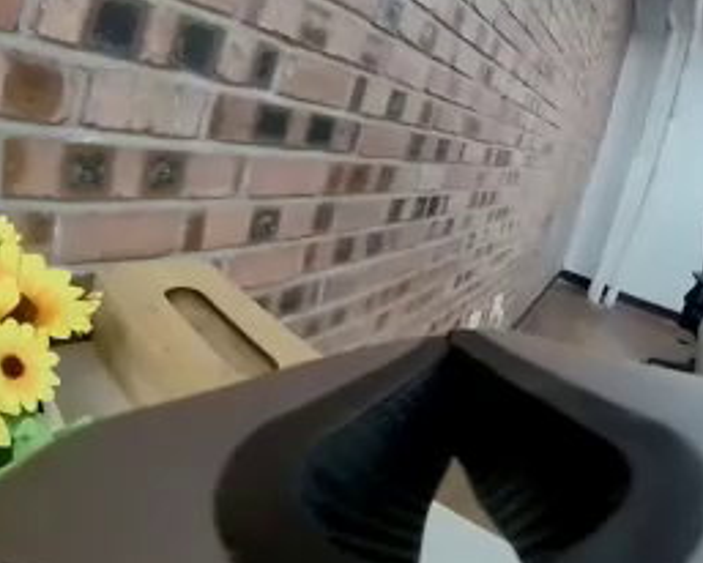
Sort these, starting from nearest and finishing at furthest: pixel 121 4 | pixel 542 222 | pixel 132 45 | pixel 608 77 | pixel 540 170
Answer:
pixel 121 4 → pixel 132 45 → pixel 540 170 → pixel 542 222 → pixel 608 77

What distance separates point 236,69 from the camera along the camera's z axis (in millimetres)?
363

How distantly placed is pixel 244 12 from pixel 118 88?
0.135 meters

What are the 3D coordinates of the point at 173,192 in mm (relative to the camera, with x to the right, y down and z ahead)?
(-172, -76, 391)

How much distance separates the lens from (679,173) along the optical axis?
93.16 inches

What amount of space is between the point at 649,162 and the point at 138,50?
3.145 meters

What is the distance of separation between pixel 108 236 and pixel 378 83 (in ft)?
1.244

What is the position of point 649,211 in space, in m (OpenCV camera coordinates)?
(2.160, -0.372, 2.555)

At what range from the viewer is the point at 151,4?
0.273m

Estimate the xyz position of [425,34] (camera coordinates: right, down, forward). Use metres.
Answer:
(0.103, -0.366, 0.535)

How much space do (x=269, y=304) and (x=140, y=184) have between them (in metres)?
0.260

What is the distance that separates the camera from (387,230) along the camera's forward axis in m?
0.727

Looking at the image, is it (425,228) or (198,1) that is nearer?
(198,1)

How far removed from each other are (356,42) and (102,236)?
353mm

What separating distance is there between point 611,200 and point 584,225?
292mm

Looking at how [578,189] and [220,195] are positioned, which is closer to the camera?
[220,195]

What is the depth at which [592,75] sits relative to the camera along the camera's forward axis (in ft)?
5.178

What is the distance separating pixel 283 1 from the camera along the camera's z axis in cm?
35.0

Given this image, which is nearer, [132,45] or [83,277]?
[132,45]

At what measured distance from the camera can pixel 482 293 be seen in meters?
1.421

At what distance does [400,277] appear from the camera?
2.813 ft

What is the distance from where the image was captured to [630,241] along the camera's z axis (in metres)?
2.622

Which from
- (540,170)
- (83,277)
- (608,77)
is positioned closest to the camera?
(83,277)
